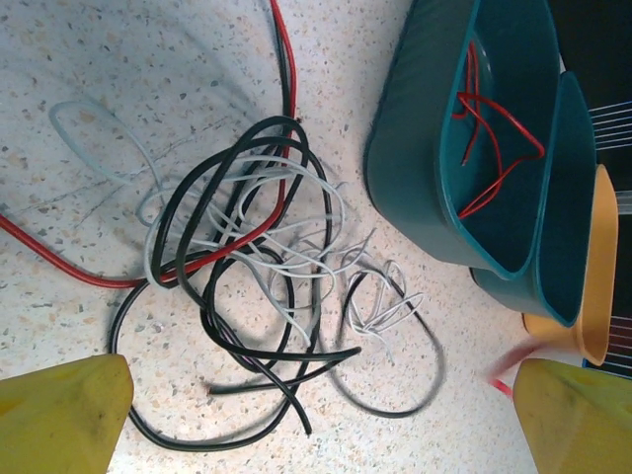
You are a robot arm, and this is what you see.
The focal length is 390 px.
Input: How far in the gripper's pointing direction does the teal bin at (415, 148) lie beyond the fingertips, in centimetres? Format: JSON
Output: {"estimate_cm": 15.3}
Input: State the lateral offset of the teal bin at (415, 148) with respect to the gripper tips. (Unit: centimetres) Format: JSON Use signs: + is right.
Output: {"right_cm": 5.3}
